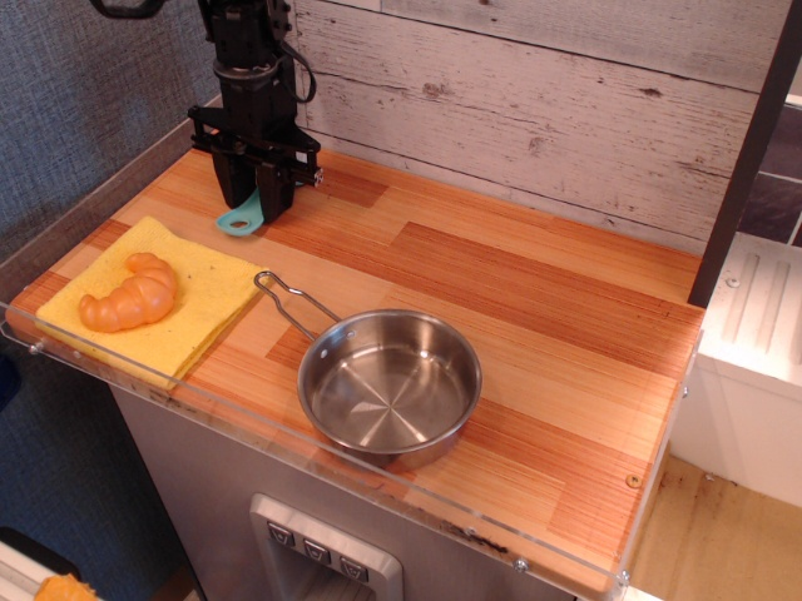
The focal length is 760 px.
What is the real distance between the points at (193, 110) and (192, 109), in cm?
0.2
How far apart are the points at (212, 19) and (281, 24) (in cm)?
4.3
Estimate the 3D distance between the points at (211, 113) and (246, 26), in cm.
8.5
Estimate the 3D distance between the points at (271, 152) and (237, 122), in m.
0.03
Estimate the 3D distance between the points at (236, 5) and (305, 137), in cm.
8.9
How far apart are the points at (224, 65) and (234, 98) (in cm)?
2.2
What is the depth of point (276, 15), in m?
0.46
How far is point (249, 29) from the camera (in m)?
0.45
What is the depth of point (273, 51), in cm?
49.6
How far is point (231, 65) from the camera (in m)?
0.47
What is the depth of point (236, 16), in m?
0.45
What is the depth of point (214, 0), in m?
0.47
